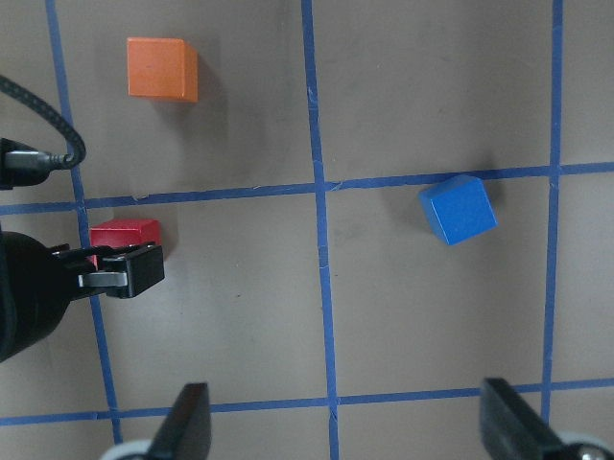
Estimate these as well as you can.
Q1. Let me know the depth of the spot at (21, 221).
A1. About 0.457 metres.

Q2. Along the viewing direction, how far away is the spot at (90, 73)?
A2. About 0.430 metres.

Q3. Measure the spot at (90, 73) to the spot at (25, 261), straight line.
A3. About 0.246 metres.

